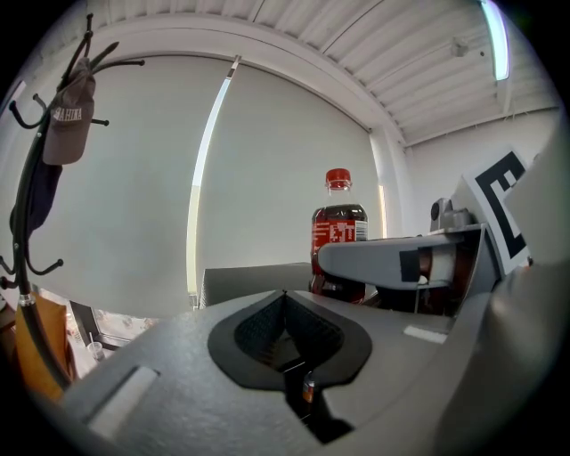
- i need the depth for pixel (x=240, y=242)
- 63.2 centimetres
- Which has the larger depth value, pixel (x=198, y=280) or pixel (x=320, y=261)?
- Pixel (x=198, y=280)
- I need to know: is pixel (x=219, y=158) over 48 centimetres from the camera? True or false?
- True
